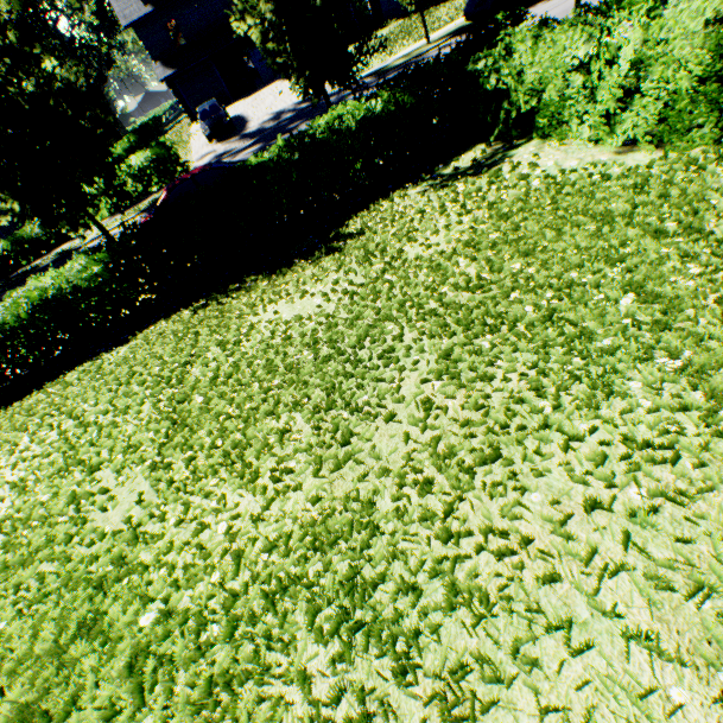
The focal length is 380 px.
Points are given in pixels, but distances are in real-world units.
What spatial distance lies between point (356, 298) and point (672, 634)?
172 inches

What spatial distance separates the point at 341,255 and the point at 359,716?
5.90 m

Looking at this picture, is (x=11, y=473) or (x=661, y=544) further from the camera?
(x=11, y=473)

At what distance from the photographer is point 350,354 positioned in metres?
4.19

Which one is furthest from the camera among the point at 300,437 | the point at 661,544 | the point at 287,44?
the point at 287,44

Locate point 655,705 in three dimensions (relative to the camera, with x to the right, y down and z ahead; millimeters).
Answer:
(1040, 1215, 1370)

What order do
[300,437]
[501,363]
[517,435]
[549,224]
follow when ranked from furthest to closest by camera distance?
1. [549,224]
2. [300,437]
3. [501,363]
4. [517,435]

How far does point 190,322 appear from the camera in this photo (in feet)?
24.4

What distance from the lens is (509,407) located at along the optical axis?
2567mm

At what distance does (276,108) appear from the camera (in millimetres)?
23574

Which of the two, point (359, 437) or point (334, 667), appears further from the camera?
point (359, 437)

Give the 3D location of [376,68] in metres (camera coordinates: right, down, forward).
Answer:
(0.85, -15.99, 20.53)

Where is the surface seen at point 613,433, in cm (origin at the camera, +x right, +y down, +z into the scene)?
(149, 43, 228)

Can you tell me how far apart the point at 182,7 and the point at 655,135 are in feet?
122

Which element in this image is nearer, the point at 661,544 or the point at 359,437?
the point at 661,544

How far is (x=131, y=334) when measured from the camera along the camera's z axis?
27.8ft

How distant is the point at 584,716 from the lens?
1.34 m

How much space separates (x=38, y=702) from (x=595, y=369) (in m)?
4.10

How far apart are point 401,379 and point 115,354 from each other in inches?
285

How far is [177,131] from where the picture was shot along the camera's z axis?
32892mm

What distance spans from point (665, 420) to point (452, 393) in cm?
134

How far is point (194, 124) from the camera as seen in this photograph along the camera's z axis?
31.5 meters

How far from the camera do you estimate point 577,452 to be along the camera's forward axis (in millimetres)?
2172
